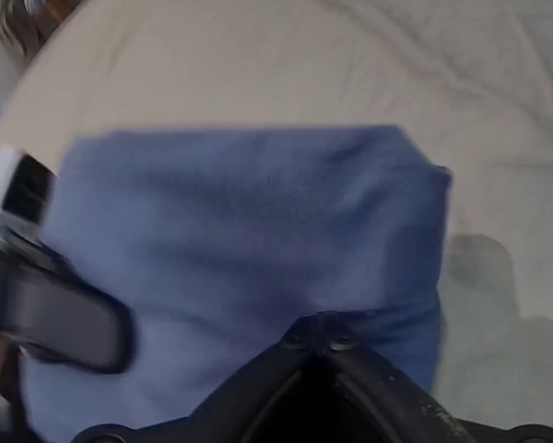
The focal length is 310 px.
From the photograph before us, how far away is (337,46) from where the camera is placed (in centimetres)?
18.2

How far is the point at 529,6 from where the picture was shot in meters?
0.13

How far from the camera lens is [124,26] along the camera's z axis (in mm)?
391

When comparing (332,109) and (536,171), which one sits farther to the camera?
(332,109)

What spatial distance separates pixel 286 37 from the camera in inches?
8.13

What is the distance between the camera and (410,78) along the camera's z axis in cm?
15.1

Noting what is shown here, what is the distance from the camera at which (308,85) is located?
179 mm

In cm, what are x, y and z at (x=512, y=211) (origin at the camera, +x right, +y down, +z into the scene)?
(10.2, -0.2, 10.9)

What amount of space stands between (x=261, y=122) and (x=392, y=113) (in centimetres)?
7.9

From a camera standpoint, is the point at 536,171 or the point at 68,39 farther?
the point at 68,39

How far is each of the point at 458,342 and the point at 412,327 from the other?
0.078 feet

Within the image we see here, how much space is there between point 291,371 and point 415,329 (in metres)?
0.06

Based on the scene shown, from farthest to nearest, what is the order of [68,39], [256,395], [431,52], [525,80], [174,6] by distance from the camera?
[68,39], [174,6], [431,52], [525,80], [256,395]

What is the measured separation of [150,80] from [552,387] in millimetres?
362

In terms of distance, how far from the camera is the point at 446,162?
129 mm

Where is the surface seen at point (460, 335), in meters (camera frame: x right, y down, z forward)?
(0.074, 0.050, 0.108)

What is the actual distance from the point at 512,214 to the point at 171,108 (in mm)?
242

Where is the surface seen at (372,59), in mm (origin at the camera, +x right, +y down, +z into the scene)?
(57, -100, 167)

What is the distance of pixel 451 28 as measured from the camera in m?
0.15

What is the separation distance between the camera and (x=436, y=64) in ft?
0.48

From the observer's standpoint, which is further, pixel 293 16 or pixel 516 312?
pixel 293 16

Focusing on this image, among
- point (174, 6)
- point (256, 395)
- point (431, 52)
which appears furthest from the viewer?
point (174, 6)

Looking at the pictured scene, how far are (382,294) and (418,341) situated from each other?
26mm
